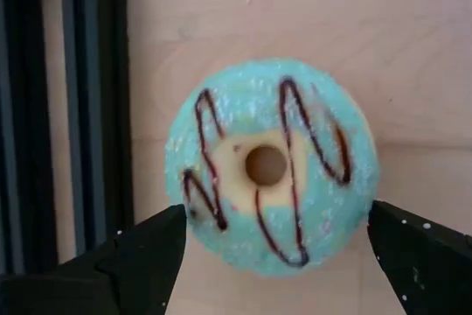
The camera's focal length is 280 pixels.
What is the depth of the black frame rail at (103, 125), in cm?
13.8
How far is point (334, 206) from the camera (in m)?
0.093
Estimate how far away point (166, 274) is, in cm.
8.6
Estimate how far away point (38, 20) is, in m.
0.160
